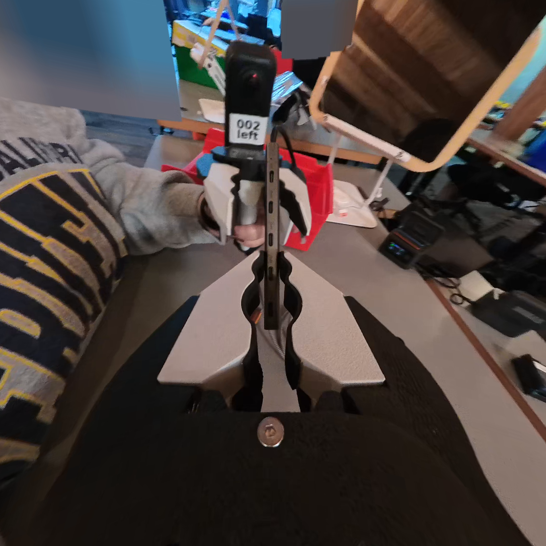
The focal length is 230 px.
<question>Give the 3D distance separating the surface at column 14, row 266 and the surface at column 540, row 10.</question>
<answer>That's roughly 70.2 centimeters.</answer>
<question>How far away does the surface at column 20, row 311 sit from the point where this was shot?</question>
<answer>Roughly 16.8 centimeters from the viewpoint.</answer>
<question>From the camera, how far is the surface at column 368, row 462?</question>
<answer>Its depth is about 4.5 centimeters.</answer>
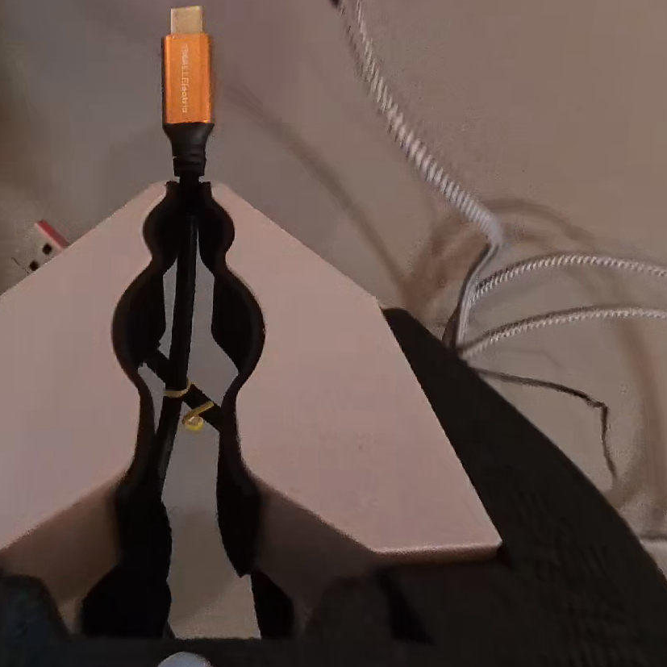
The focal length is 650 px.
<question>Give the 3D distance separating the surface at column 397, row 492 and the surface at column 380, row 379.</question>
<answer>That's roughly 1.7 centimeters.</answer>
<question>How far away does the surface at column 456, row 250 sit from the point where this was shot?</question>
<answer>Roughly 27.6 centimeters from the viewpoint.</answer>
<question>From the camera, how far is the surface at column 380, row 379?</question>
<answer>Its depth is about 8.9 centimeters.</answer>
